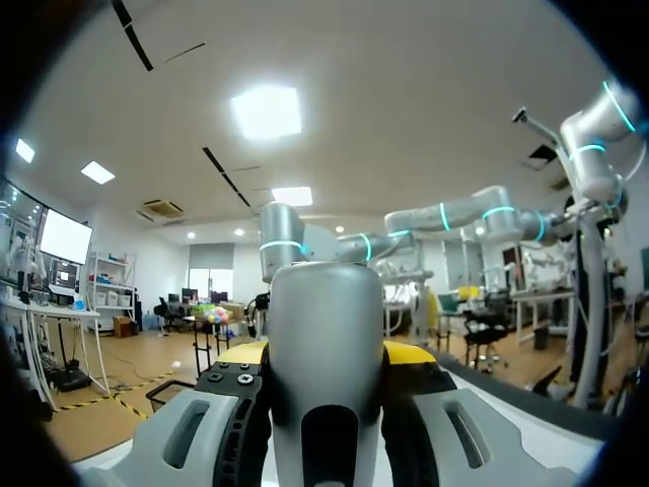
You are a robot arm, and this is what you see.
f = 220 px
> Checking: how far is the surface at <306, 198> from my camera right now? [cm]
Estimated at 354.6 centimeters.
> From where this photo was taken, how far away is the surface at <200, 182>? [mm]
Estimated at 2660 millimeters.
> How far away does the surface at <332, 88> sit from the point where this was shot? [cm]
It's 146.9 centimeters away.
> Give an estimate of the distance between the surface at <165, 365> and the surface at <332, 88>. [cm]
I'd say 362.1 centimeters.
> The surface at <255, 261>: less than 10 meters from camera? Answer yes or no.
yes
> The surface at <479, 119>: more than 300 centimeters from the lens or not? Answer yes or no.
no
